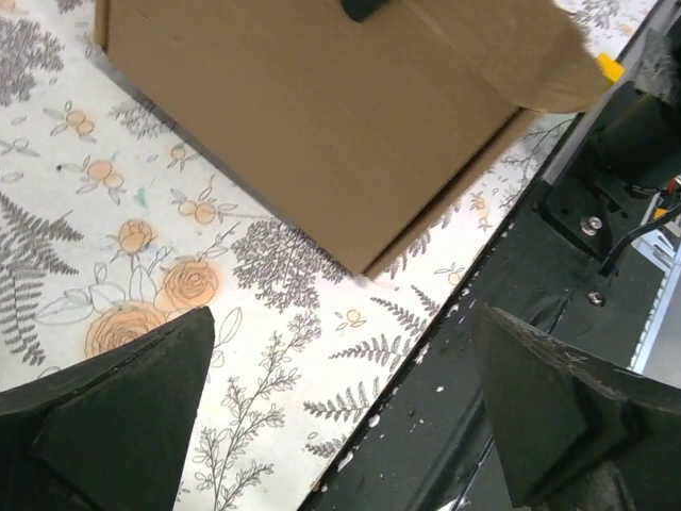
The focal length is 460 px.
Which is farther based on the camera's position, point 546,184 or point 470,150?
point 546,184

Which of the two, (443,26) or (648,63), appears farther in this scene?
(648,63)

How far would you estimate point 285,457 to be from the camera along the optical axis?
22.3cm

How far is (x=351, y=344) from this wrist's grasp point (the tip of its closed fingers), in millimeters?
109

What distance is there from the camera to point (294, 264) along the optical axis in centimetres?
26.3

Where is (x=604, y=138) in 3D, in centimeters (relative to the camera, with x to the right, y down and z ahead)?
(20.6, -9.1, 35.0)

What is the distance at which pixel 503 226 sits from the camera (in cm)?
32.4

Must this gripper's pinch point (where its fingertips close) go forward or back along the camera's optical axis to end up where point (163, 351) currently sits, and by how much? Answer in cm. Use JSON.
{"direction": "back", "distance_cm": 4.0}

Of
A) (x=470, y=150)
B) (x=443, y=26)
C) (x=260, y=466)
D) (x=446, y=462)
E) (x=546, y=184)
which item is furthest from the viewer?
(x=546, y=184)

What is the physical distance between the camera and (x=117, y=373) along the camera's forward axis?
0.090 m

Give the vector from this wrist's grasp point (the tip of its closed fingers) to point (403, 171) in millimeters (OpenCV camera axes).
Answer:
(28, -58, 56)

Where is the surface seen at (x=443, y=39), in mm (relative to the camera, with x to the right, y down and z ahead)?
(37, -78, 166)

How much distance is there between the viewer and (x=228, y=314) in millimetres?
242

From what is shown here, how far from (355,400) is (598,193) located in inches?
9.56

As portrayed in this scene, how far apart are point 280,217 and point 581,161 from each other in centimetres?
24.1

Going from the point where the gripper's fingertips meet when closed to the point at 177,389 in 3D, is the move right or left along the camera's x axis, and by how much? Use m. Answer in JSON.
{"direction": "left", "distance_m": 0.043}

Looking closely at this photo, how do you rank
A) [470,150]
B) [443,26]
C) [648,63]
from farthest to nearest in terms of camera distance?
[648,63] → [470,150] → [443,26]

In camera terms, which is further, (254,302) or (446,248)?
(446,248)

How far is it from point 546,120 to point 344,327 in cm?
25.4

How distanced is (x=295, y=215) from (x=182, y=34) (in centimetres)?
10.5

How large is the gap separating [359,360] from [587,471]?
17.8cm

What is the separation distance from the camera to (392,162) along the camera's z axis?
20.5 centimetres

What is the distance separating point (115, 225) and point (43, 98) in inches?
3.52

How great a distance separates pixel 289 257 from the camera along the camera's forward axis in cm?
26.4

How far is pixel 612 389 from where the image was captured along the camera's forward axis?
79 millimetres

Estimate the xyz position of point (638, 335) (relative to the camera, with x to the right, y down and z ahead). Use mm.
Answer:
(205, 55, 307)

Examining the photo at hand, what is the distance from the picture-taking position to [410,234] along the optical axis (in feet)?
0.733
